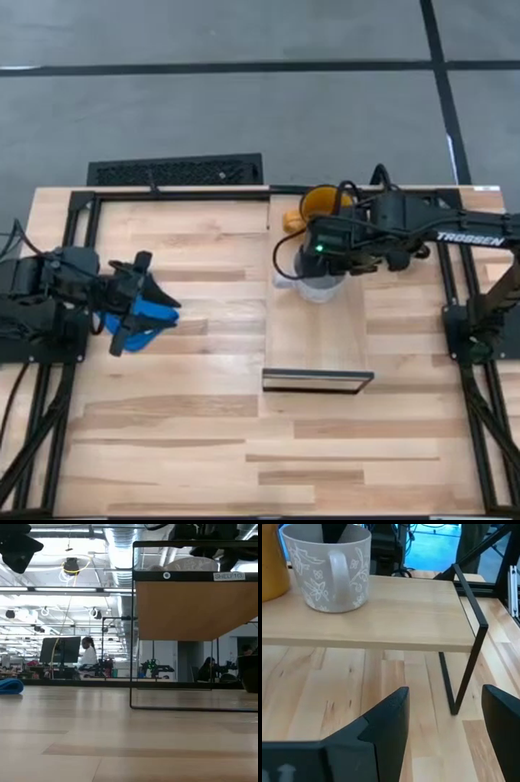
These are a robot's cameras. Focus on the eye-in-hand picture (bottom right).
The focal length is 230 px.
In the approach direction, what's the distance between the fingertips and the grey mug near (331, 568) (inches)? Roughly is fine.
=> About 7 inches.
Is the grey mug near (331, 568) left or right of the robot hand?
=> Left.
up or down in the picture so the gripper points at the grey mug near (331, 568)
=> Up.
